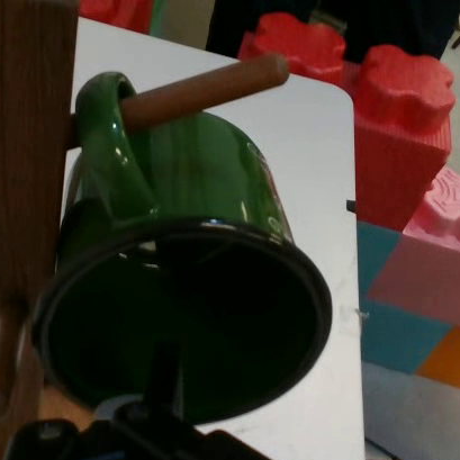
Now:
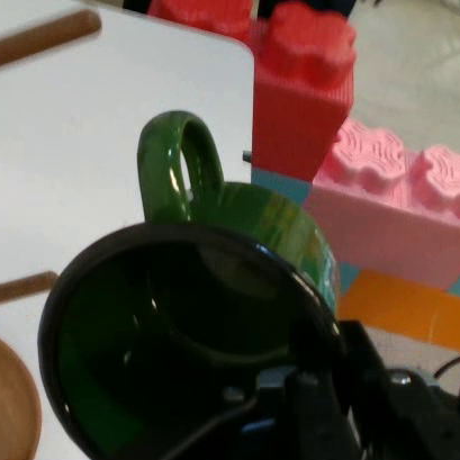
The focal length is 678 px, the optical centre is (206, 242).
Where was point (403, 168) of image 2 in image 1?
out of view
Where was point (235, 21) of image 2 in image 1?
[328, 65]
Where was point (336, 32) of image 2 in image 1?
[433, 75]
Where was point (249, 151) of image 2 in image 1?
[353, 200]
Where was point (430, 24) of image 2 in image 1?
out of view
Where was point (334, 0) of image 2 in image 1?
[423, 43]
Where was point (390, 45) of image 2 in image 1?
out of view
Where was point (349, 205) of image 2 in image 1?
[441, 256]
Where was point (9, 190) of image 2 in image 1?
hidden
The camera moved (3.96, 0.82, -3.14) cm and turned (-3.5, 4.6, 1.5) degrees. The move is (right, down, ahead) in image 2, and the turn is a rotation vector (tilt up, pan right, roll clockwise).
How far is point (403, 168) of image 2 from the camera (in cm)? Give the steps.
Same point in image 1: out of view, so can't triangulate
Depth by eye: about 103.2 cm
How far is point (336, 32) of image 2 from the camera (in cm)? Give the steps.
Same point in image 1: (433, 75)
Lens distortion: small
Corrected for the turn = (433, 75) rotated by (3.5, -4.6, -1.5) degrees = (372, 30)
Shift in x = 372 - 336 = 36 px
Pixels from centre = 372 - 206 = 166 px
Depth = (focal length * move right - pixels from centre * move ahead) / shift = (678 * 3.96 - 166 * (-3.14)) / 36 = (2684.88 - (-521.24)) / 36 = 3206.12 / 36 = 89.1 cm
